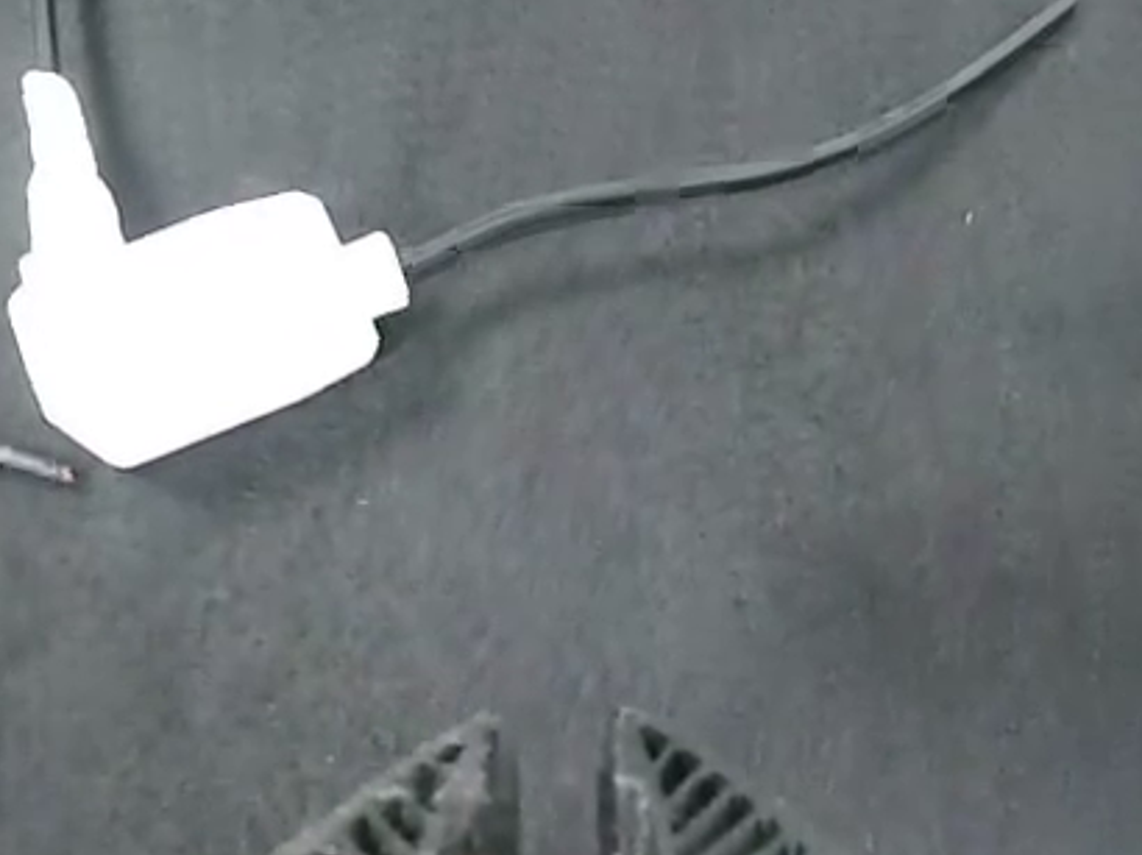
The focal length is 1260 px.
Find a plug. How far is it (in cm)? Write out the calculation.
Location: (162, 341)
Edges: (92, 452), (205, 213)
Apparent size = sqrt((205 - 92)**2 + (452 - 213)**2) = 264 px
Actual size ~ 4.2 cm
Depth = focal length * actual size / apparent size = 1260 * 4.2 / 264 = 20.0 cm
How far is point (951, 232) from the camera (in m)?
0.22
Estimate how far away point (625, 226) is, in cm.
21.8
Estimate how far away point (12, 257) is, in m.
0.22
